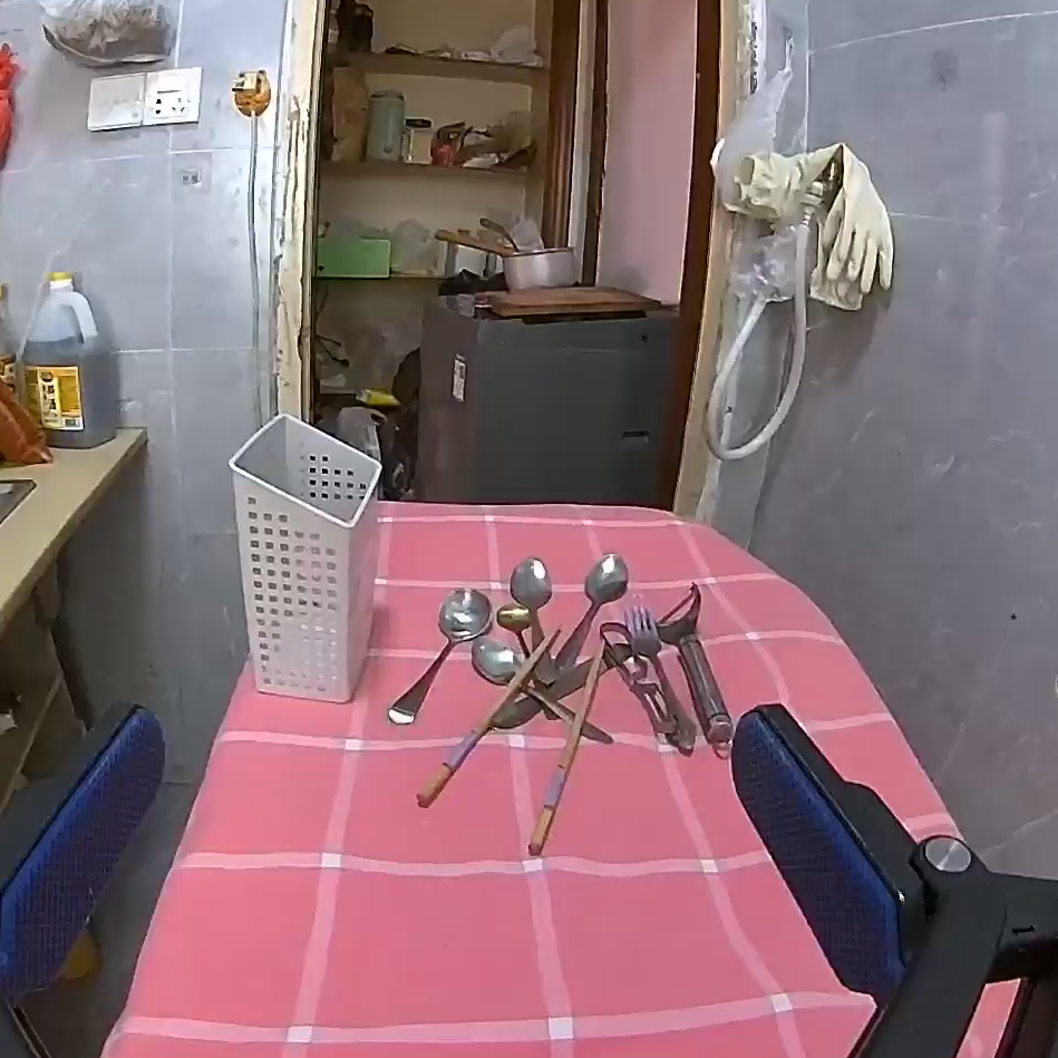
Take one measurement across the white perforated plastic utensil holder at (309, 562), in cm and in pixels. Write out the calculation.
Physical size ≈ 19.8 cm
Opposite edges: (297, 697), (306, 423)
Size in pixels = sqrt((306 - 297)^2 + (697 - 423)^2) = 274 px
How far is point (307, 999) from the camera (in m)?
0.236
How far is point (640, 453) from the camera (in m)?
1.573
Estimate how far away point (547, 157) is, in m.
2.055
